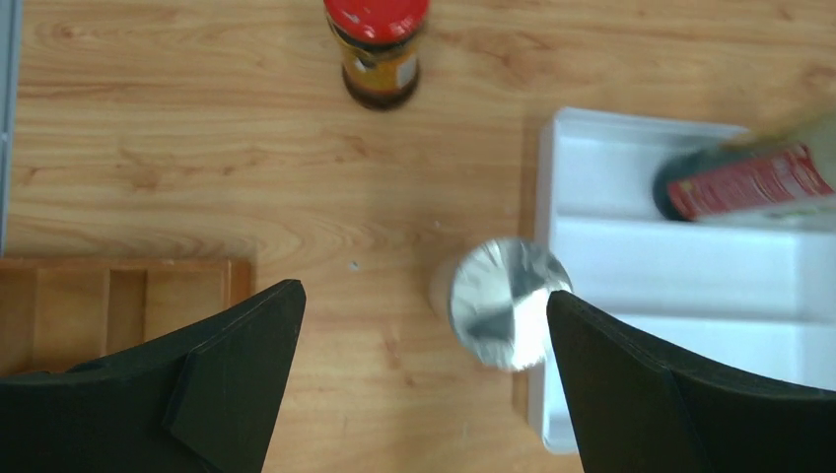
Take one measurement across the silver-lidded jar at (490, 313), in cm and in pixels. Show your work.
True span: about 6.5 cm
Endpoints: (475, 354), (519, 239)
Span in the image = sqrt((519 - 475)^2 + (354 - 239)^2) = 123 px
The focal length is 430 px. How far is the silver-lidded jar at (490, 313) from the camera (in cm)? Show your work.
Distance from the camera = focal length * true span / span in the image = 430 * 6.5 / 123 = 22.7 cm
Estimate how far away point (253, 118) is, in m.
0.372
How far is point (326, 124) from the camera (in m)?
0.377
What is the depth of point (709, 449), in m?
0.063
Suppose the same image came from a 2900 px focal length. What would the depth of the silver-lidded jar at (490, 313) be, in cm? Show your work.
Distance from the camera = focal length * true span / span in the image = 2900 * 6.5 / 123 = 153.3 cm
